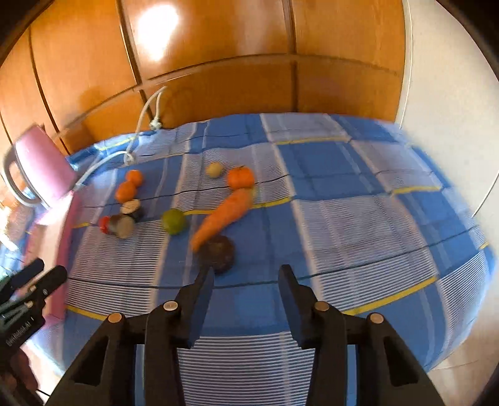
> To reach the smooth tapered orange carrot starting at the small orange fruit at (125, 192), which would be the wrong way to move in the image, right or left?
Left.
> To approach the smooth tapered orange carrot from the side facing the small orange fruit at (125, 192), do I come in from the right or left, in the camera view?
Left.
